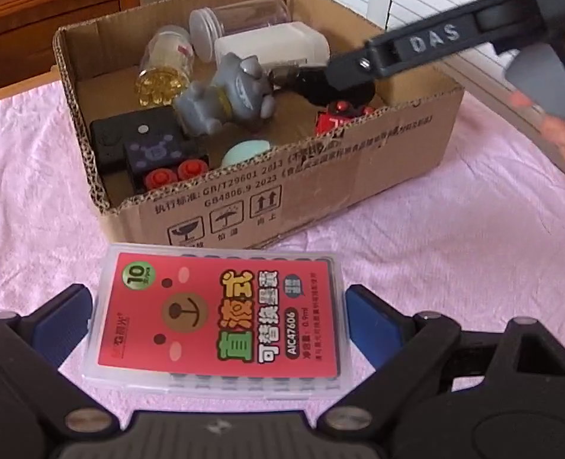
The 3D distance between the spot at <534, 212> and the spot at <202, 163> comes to 10.4 in.
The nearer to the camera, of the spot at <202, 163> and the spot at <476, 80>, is the spot at <202, 163>.
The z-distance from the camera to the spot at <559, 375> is 3.0 in.
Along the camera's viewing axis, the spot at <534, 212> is 12.6 in out.
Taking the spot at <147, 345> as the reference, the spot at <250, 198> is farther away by 4.2 in.
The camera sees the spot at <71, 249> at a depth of 10.4 in.
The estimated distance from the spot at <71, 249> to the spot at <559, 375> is 10.8 in.
